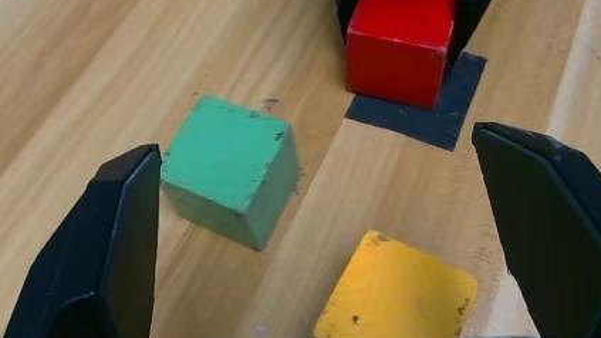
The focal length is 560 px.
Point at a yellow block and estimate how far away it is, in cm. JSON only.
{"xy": [399, 301], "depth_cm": 17.4}
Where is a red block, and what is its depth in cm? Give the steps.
Position in the image: (399, 31)
Edges: (348, 28), (448, 45)
Apparent size = √((448 - 348)² + (45 - 28)²) = 101 px
True size ≈ 4.0 cm
Depth = focal length × true size / apparent size = 560 × 4.0 / 101 = 22.2 cm
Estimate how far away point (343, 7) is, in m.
0.26
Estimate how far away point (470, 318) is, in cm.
20.4
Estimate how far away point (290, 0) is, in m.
0.30
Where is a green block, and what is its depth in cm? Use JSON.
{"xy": [229, 166], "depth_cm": 21.1}
